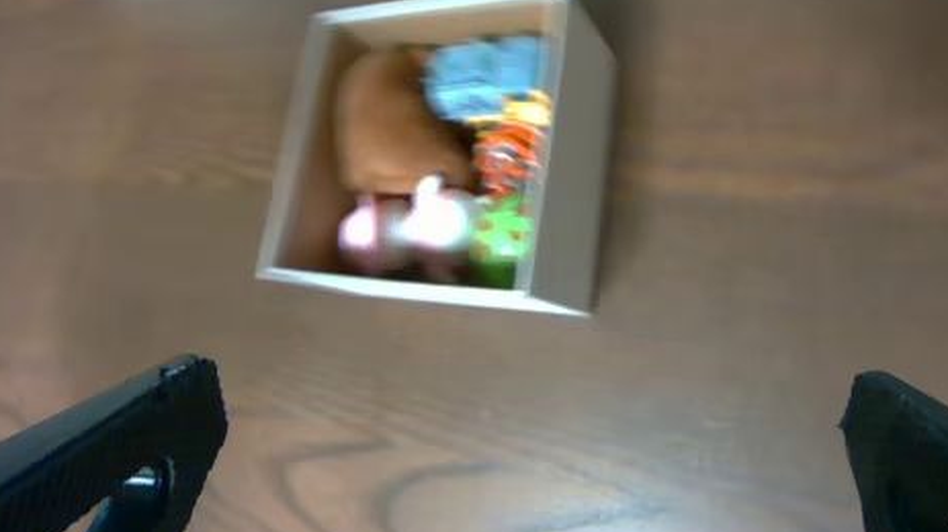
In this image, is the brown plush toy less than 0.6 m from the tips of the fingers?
yes
